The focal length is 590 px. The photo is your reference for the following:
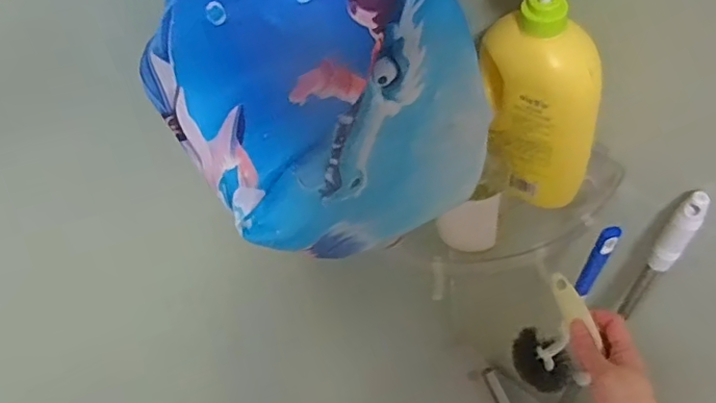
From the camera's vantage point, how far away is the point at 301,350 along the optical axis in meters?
1.256

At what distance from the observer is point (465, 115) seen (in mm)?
292

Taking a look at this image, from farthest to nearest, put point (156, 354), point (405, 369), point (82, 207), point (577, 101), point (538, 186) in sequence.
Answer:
1. point (405, 369)
2. point (156, 354)
3. point (82, 207)
4. point (538, 186)
5. point (577, 101)

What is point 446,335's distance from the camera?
4.265 feet

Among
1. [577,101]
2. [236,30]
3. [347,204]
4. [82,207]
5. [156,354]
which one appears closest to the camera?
[236,30]

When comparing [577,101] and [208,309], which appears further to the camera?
[208,309]

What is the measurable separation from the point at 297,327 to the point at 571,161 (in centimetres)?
84.7

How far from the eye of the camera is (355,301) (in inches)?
51.15

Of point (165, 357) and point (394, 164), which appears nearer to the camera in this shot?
point (394, 164)

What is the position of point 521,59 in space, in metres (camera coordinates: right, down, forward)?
(0.134, -0.116, 0.476)

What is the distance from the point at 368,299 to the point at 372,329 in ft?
0.206

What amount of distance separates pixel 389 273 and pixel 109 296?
57.1cm

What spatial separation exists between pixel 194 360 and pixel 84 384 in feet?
0.778

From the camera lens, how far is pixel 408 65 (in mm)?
261

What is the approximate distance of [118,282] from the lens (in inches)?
42.69

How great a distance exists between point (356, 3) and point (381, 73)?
3.6 centimetres

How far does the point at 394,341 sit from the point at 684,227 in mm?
809

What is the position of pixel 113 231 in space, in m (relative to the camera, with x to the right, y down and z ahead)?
(-0.442, 0.053, 1.073)

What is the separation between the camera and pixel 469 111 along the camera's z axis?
0.294m

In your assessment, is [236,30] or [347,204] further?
[347,204]

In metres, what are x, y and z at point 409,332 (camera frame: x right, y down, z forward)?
(0.110, 0.278, 1.303)

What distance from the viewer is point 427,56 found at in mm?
267

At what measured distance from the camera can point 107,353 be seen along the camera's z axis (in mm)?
1060
